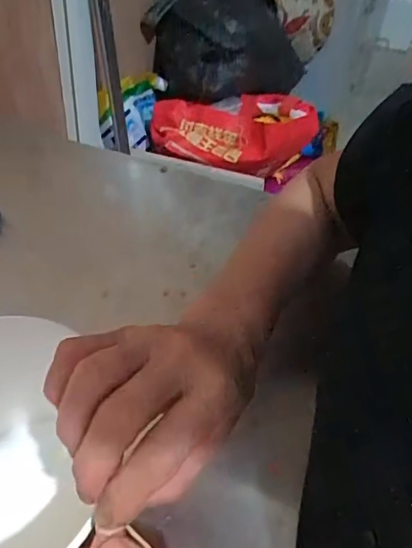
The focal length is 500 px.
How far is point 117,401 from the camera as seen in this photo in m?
0.22

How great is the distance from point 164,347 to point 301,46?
104.1 centimetres

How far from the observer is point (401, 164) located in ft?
1.18

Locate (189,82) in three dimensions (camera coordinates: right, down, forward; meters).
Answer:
(-0.035, -0.406, 1.041)

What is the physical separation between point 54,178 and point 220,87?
581 millimetres

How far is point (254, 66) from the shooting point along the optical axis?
3.483 ft

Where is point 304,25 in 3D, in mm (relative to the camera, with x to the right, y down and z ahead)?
(219, -552, 1082)

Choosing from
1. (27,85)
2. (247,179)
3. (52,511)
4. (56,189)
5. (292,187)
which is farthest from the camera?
(247,179)

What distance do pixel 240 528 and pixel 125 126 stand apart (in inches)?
34.96

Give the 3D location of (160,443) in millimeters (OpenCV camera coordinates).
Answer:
(-20, 75, 224)

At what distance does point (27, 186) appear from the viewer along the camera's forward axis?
60.7 cm

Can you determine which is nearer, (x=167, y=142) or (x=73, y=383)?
(x=73, y=383)

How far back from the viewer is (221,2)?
0.95 meters

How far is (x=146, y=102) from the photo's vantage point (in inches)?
43.33

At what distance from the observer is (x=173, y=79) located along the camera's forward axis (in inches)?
40.45

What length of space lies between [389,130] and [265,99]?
27.36 inches

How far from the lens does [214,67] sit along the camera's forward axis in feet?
3.37

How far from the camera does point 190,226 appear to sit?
1.876ft

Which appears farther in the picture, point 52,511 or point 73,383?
point 52,511

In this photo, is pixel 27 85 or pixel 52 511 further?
pixel 27 85

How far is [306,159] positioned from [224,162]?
0.989ft

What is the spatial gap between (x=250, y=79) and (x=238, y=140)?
18.0 centimetres

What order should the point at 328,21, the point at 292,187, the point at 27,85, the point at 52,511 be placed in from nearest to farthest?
the point at 52,511 → the point at 292,187 → the point at 27,85 → the point at 328,21
